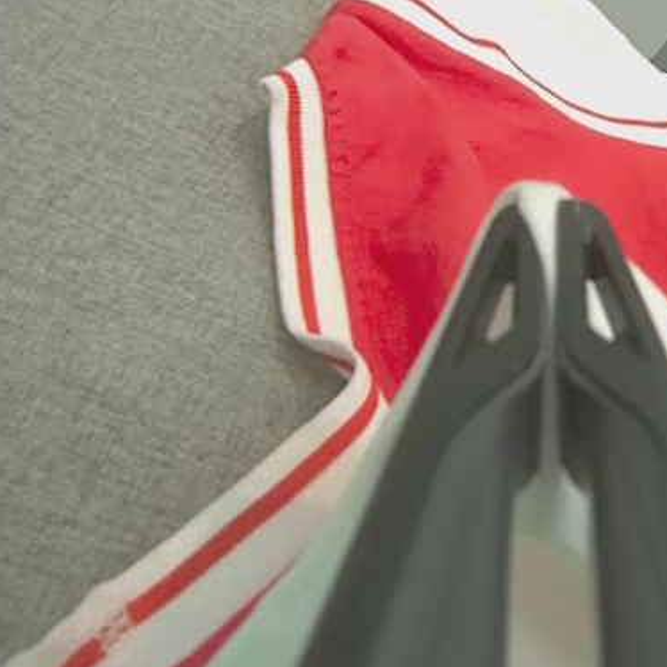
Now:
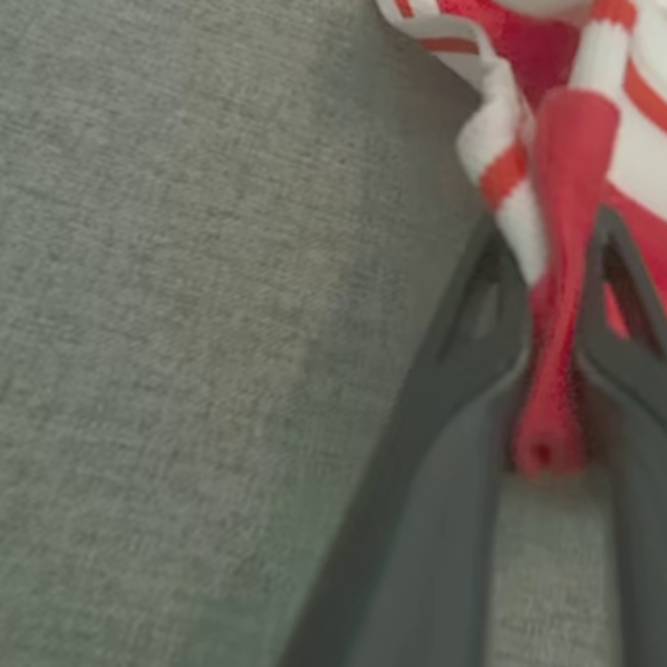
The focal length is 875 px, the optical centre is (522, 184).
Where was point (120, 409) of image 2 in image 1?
out of view
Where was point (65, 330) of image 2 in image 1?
out of view
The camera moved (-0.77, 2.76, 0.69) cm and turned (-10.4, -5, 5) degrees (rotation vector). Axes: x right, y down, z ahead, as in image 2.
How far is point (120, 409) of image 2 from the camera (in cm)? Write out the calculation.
Match in image 1: out of view, so can't triangulate
Depth ~ 11.9 cm
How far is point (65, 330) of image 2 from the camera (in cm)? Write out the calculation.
Match in image 1: out of view, so can't triangulate
Depth ~ 12.0 cm
